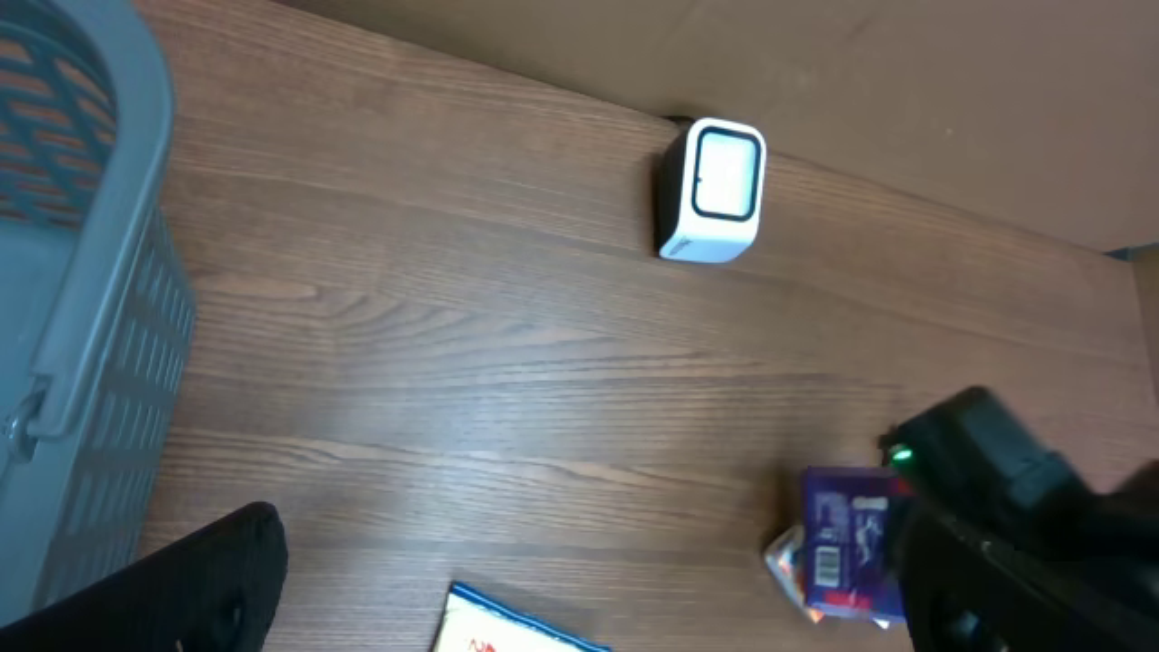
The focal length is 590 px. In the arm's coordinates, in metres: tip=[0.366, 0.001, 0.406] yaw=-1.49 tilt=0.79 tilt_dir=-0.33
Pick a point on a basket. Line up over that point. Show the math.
Basket: at (95, 283)
Spot straight below the gripper: (385, 487)
Offset right in the image ≈ -0.122 m
Offset up in the image ≈ 0.072 m
Image right, in the arm's axes = (cos(yaw), sin(yaw)) = (cos(-1.49), sin(-1.49)) = (0.081, -0.997)
Image up, in the arm's axes = (-sin(yaw), cos(yaw)) = (0.997, 0.081)
Move = offset right · image right + offset up · image up = -0.122 · (0.081, -0.997) + 0.072 · (0.997, 0.081) = (0.062, 0.127) m
New position = tip + move = (0.366, 0.001) + (0.062, 0.127) = (0.428, 0.128) m
Distance to move = √(0.062² + 0.127²) = 0.141 m
Lined up already (within 0.02 m)? 0.141 ≥ 0.02, so no
